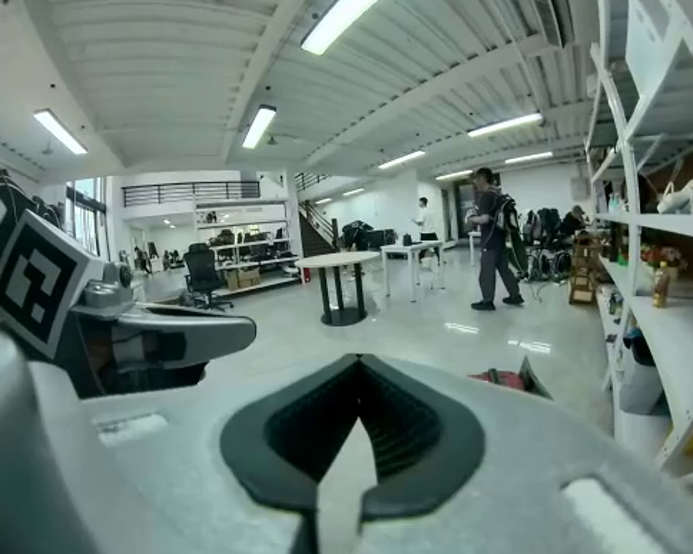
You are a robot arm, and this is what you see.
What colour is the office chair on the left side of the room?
The office chair is black.
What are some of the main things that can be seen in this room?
There are a round table, a rectangular table, an office chair, shelves, a staircase and a few people.
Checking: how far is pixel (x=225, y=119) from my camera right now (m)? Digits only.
2.41
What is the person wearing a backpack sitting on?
Nothing, that person is standing.
